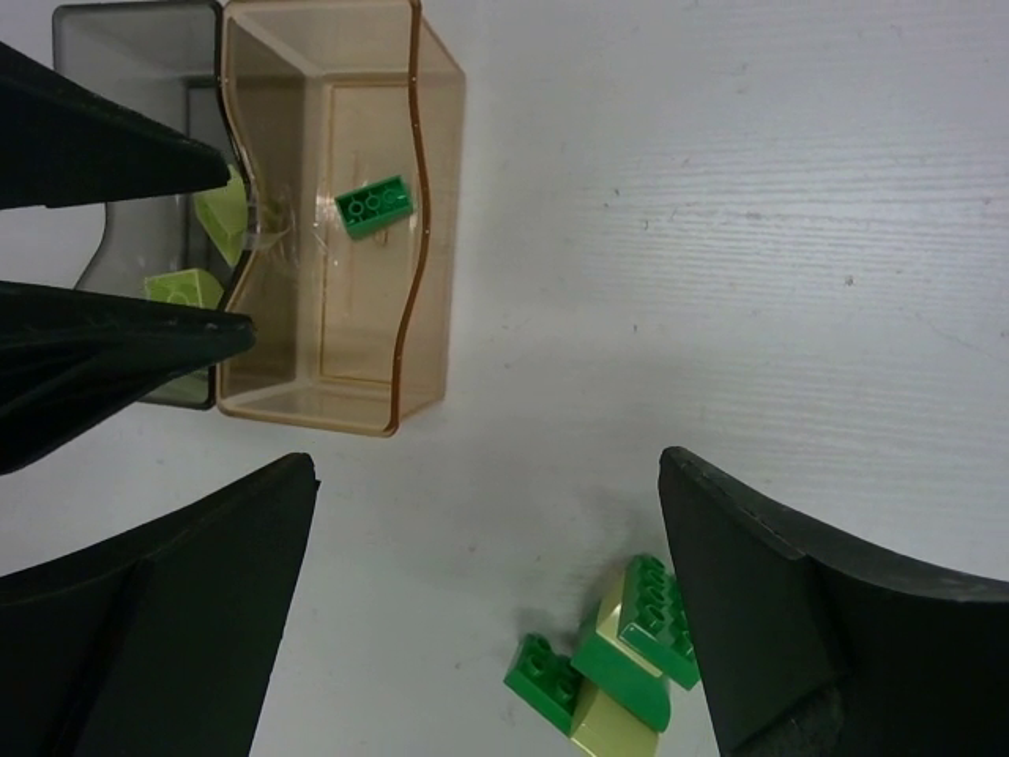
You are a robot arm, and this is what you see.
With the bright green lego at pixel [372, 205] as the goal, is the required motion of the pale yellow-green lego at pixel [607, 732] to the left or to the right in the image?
left
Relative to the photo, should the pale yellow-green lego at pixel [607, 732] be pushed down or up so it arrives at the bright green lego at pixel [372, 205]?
up
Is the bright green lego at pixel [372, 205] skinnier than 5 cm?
yes
